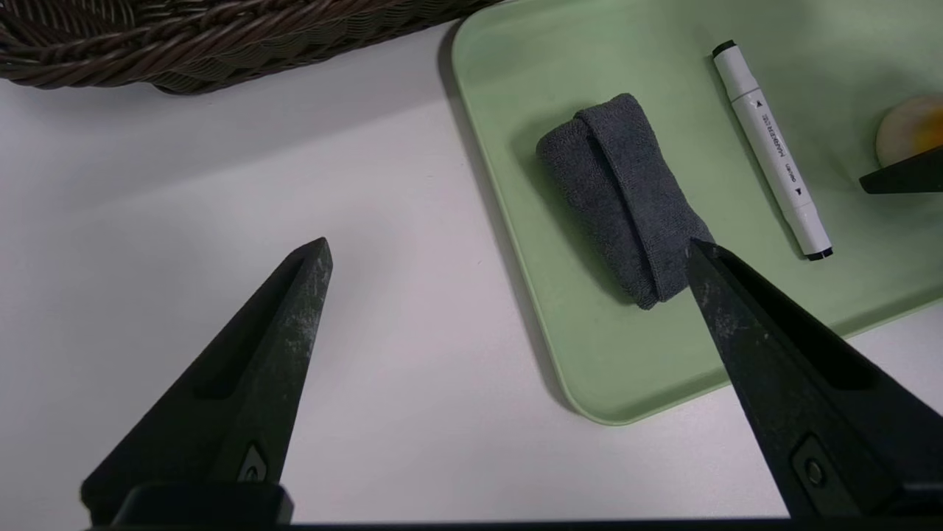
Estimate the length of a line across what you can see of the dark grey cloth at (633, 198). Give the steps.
Physical size ≈ 5.7 cm
Edge pixels: (587, 228), (672, 174)
Size in pixels = sqrt((672 - 587)^2 + (228 - 174)^2) = 101 px
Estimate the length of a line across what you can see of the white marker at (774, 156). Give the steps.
Physical size ≈ 15.2 cm
Edge pixels: (721, 44), (822, 257)
Size in pixels = sqrt((822 - 721)^2 + (257 - 44)^2) = 236 px
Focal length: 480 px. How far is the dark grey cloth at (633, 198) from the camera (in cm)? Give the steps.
Depth = focal length * physical size / size in pixels = 480 * 5.7 / 101 = 27.1 cm
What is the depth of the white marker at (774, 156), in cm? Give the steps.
Depth = focal length * physical size / size in pixels = 480 * 15.2 / 236 = 30.9 cm
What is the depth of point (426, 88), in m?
0.303
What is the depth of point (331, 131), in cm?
29.4
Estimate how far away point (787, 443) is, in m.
0.084
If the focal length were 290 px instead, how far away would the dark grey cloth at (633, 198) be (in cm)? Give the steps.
Depth = focal length * physical size / size in pixels = 290 * 5.7 / 101 = 16.4 cm
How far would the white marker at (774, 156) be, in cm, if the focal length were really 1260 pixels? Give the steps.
Depth = focal length * physical size / size in pixels = 1260 * 15.2 / 236 = 81.2 cm
